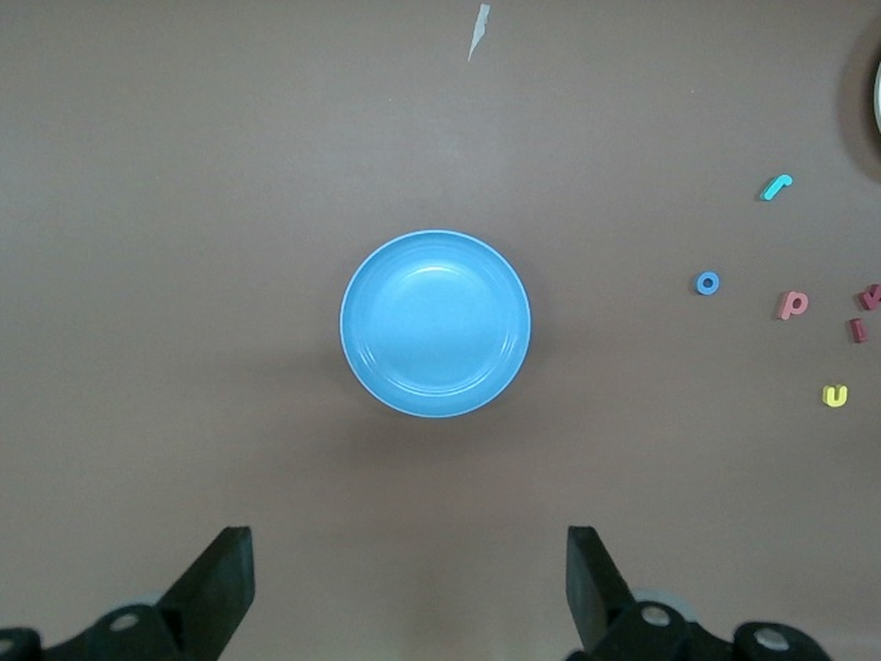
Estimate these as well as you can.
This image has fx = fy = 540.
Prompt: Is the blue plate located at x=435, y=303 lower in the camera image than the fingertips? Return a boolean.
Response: False.

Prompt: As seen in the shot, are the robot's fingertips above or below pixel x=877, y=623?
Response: The robot's fingertips appear above pixel x=877, y=623 in the shot.

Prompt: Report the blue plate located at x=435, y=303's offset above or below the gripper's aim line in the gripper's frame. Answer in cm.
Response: It's 6.1 centimeters up.

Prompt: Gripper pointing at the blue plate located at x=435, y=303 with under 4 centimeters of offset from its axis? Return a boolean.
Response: False

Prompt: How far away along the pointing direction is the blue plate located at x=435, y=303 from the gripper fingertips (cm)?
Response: Still 41.0 centimeters.

